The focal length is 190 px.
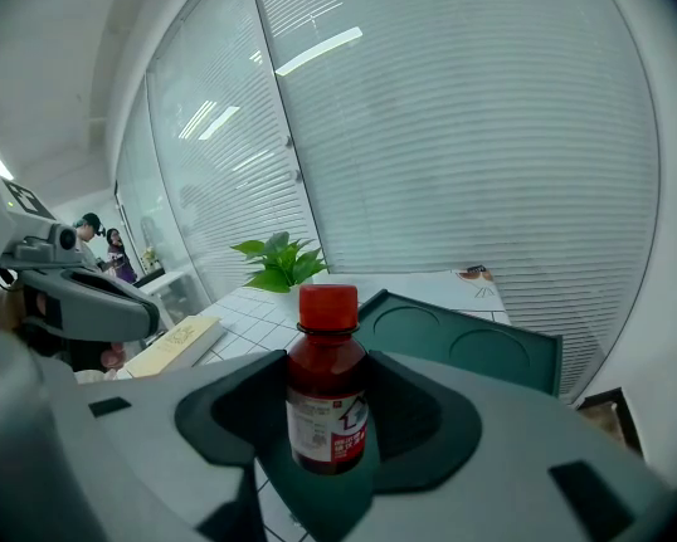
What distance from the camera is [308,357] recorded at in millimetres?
100

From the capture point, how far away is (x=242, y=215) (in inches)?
27.73

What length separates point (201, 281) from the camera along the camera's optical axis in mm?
1165

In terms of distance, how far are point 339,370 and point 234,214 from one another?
0.82 metres

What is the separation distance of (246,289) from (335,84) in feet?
2.36

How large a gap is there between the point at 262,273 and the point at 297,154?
1.316ft

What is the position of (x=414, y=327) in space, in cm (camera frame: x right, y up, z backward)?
(9.7, -7.2, -23.0)

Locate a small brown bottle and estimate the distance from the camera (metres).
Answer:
(329,392), 0.093 metres

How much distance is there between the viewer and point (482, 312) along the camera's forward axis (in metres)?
0.30

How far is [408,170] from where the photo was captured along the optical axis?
1.367 ft

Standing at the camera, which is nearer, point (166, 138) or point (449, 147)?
point (449, 147)

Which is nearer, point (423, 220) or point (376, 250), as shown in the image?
point (423, 220)

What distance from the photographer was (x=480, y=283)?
37.2 cm

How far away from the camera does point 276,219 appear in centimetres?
63.9

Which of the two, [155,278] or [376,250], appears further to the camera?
[155,278]

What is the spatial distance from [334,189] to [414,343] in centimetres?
45.7

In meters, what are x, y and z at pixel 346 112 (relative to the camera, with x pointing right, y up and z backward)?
(0.027, 0.411, -0.401)

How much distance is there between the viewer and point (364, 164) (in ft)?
1.49
